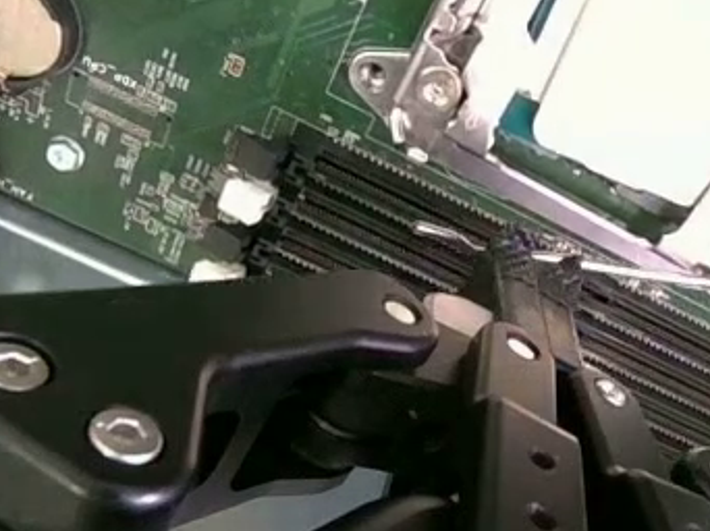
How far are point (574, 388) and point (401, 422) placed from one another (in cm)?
2.9

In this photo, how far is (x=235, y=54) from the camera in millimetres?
170

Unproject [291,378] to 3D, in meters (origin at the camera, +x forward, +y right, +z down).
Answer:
(0.099, -0.007, 0.014)

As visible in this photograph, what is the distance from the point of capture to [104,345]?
0.277 feet

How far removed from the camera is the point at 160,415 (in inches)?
3.08

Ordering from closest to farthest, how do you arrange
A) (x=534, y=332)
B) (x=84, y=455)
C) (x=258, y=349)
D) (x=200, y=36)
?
(x=84, y=455), (x=258, y=349), (x=534, y=332), (x=200, y=36)

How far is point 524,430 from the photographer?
0.312 feet

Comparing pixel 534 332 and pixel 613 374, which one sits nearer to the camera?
pixel 534 332

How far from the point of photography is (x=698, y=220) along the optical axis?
162mm

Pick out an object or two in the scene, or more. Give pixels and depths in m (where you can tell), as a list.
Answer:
- thin wire locking lever [648, 274]
- coin battery [5, 21]: 0.169 m

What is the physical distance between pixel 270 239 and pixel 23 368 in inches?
3.94

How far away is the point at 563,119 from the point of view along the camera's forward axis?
157 mm

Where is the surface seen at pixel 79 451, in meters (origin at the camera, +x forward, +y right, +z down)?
(0.071, -0.023, 0.016)

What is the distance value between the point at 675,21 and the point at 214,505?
0.112 m

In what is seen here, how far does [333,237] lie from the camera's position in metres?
0.182

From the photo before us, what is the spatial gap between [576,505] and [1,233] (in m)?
0.146

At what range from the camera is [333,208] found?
0.178 metres

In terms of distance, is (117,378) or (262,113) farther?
(262,113)
